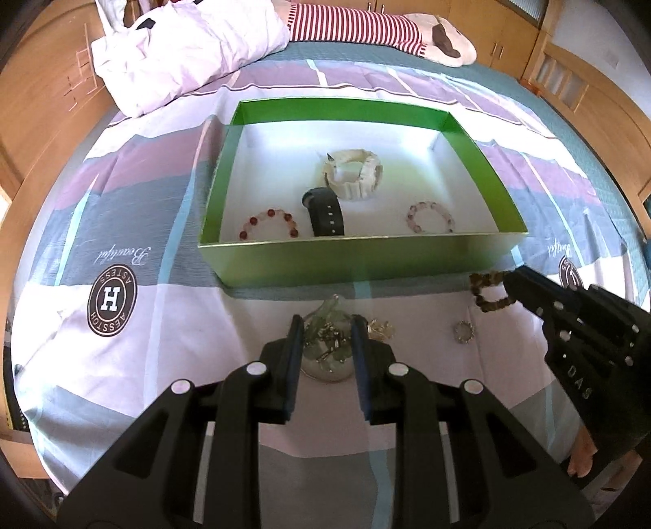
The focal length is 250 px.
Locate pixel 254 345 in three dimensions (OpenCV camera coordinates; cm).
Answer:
(-5.7, 6.9, 18.8)

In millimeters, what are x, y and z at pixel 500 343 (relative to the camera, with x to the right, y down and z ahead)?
(177, 85, 198)

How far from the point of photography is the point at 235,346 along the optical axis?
18.2 cm

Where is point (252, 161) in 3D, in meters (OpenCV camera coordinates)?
(-0.092, -0.123, 0.289)

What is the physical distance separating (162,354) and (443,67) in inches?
42.48

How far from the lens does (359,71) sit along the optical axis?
0.48 m

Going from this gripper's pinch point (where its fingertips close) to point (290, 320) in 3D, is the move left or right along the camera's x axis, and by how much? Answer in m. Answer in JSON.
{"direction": "left", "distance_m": 0.029}

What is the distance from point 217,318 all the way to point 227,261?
0.06 meters

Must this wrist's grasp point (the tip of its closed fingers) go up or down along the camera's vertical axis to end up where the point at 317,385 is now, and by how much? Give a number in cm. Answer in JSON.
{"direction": "down", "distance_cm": 6.3}

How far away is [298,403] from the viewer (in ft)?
0.56

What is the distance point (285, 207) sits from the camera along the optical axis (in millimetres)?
257

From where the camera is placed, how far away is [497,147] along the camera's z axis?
0.36 metres

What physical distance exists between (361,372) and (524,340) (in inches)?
9.48

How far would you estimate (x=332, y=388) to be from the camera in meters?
0.18

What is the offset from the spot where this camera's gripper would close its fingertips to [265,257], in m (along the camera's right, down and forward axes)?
(-0.041, -0.036, 0.037)

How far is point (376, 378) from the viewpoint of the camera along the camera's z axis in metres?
0.07

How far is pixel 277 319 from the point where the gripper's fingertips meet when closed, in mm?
82

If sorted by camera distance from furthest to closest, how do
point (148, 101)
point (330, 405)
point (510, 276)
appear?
point (148, 101) > point (330, 405) > point (510, 276)

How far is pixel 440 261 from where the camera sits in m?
0.20

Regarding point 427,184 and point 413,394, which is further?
point 427,184

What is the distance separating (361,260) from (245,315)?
0.348 ft

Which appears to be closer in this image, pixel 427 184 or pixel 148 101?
pixel 427 184

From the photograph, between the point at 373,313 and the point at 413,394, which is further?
the point at 373,313

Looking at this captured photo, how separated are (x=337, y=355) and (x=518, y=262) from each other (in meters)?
0.27

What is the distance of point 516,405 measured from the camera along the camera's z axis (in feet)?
0.54

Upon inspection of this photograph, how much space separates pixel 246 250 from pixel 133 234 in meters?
0.19

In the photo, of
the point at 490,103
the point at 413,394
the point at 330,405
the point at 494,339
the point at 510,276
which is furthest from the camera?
the point at 490,103
